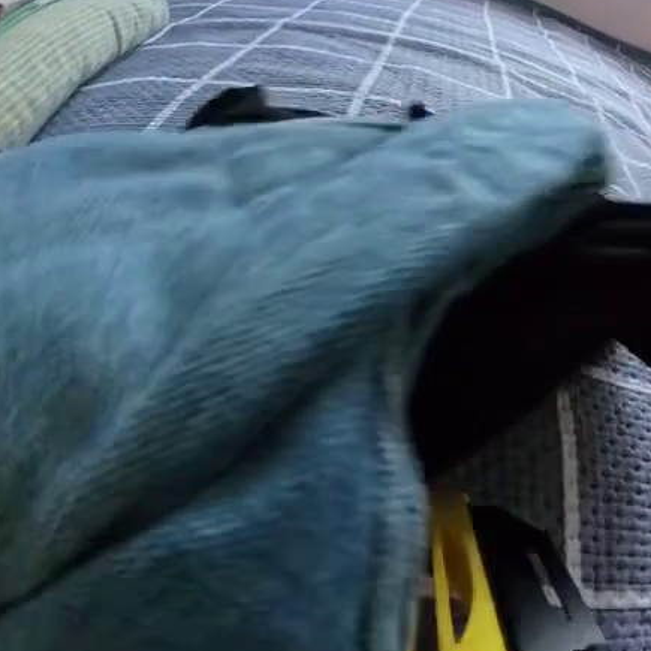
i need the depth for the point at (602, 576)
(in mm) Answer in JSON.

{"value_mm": 169}

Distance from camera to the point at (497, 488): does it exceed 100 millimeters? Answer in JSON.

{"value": true}

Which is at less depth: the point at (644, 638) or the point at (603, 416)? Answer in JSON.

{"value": "point at (644, 638)"}

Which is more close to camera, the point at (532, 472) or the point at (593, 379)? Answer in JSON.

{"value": "point at (532, 472)"}

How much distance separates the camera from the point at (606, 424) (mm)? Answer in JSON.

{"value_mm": 237}

